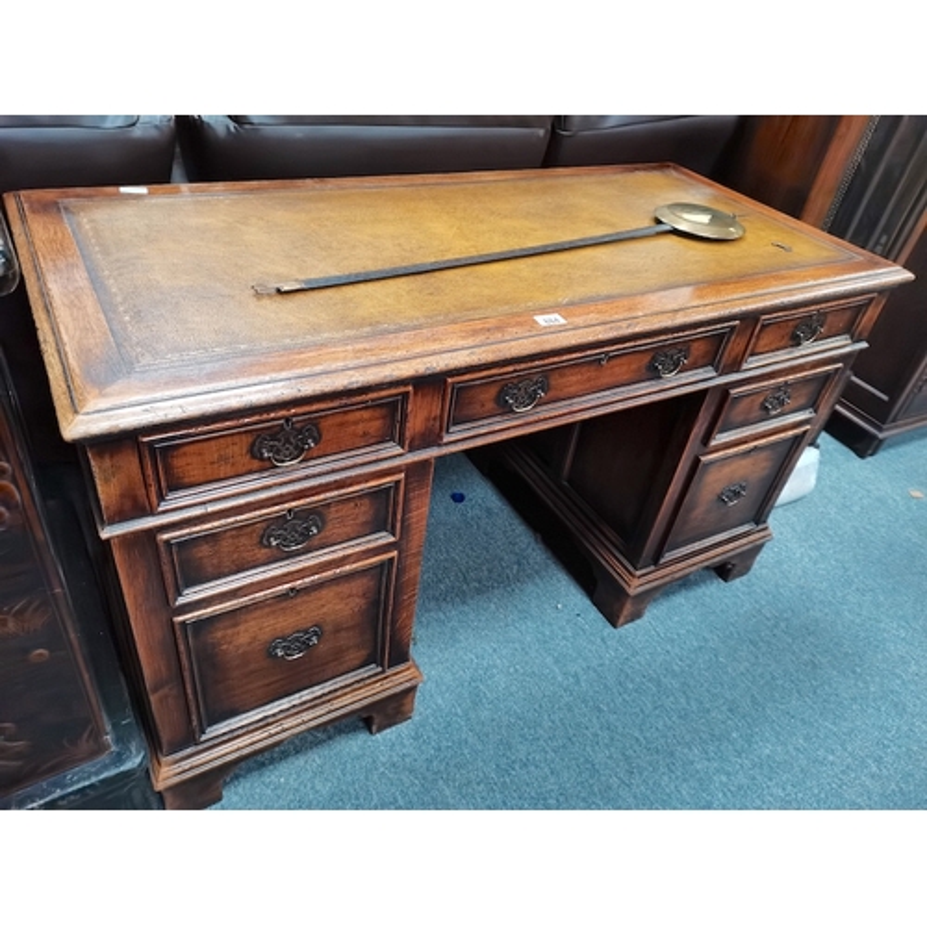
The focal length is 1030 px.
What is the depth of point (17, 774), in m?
1.57
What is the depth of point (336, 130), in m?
1.86
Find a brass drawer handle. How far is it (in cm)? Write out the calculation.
Position in the image: (286, 444)
Endpoints: (251, 455), (321, 434)
Size in the image = sqrt((321 - 251)^2 + (455 - 434)^2) = 73 px
Physical size: about 10.0 cm
Depth = focal length * physical size / size in the image = 1030 * 10.0 / 73 = 141.1 cm
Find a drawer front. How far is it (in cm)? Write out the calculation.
Position in the image: (583, 380)
Endpoints: (449, 410), (723, 347)
Size in the image = sqrt((723 - 449)^2 + (410 - 347)^2) = 281 px
Physical size: about 43.7 cm
Depth = focal length * physical size / size in the image = 1030 * 43.7 / 281 = 160.2 cm
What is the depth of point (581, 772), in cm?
192.2
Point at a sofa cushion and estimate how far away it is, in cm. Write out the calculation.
Position in the image: (356, 145)
Endpoints: (182, 149), (546, 141)
Size in the image = sqrt((546 - 182)^2 + (149 - 141)^2) = 364 px
Physical size: about 66.4 cm
Depth = focal length * physical size / size in the image = 1030 * 66.4 / 364 = 187.9 cm
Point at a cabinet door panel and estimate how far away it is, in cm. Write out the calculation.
Position in the image: (733, 490)
Endpoints: (664, 551), (805, 429)
Size in the image = sqrt((805 - 664)^2 + (551 - 429)^2) = 186 px
Physical size: about 37.8 cm
Depth = focal length * physical size / size in the image = 1030 * 37.8 / 186 = 209.3 cm
